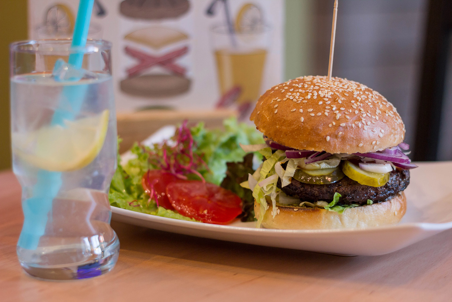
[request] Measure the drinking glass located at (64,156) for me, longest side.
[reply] 14.3 cm or so.
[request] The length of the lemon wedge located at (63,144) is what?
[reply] 5.4 cm.
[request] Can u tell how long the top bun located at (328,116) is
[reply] I make the top bun located at (328,116) about 10.8 cm.
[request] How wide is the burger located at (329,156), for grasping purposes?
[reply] Around 11.6 cm across.
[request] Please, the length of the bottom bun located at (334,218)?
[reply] 10.7 cm.
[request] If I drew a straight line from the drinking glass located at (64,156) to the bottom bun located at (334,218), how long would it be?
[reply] My estimate is 19.4 cm.
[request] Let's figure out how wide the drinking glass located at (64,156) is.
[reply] Somewhere near 6.2 cm.
